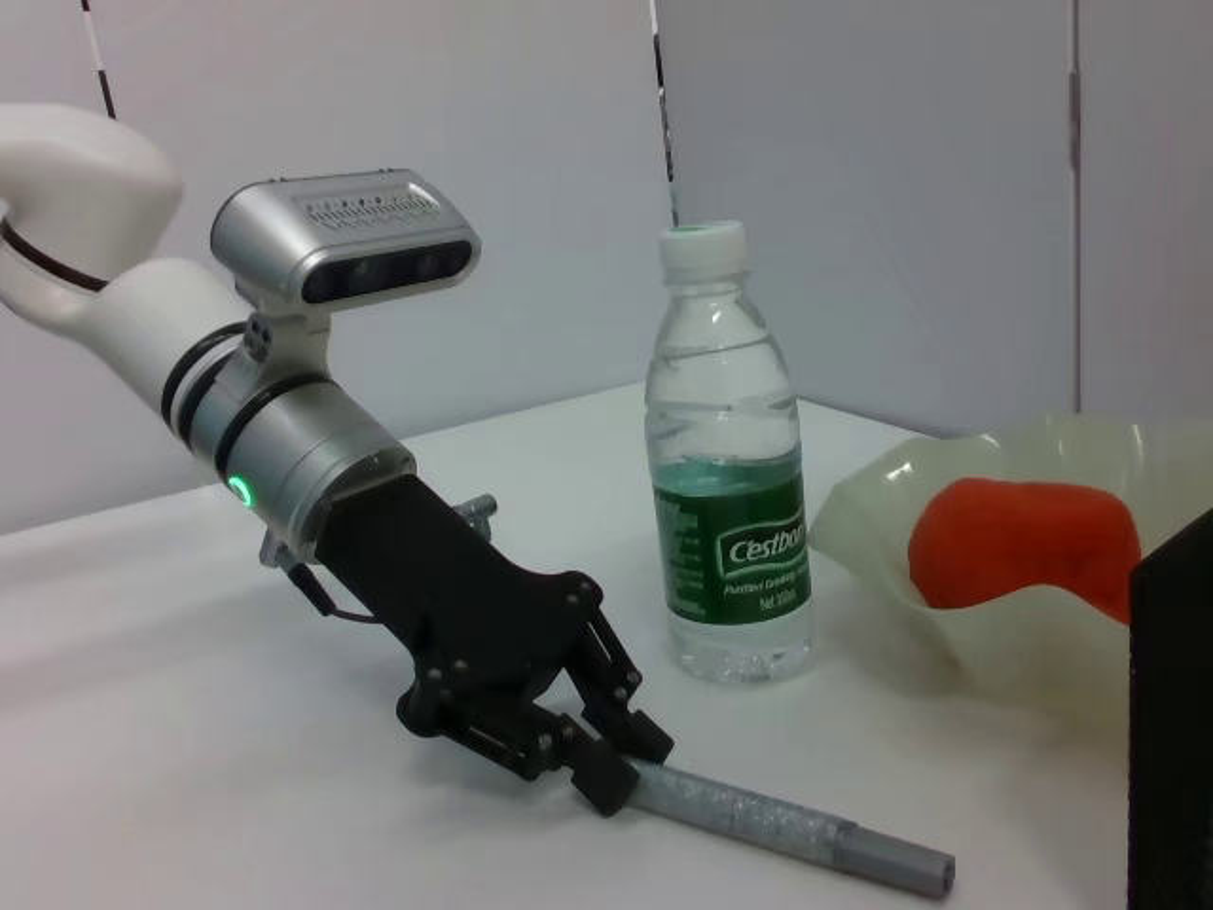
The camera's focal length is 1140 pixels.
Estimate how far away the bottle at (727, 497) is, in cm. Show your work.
Real span ≈ 17.5 cm
Endpoints: (708, 225), (740, 681)
Span in the image = sqrt((740 - 708)^2 + (681 - 225)^2) = 457 px
Depth = focal length * real span / span in the image = 1140 * 17.5 / 457 = 43.7 cm
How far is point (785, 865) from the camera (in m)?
0.34
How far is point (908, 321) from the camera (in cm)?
73.3
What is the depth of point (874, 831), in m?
0.36
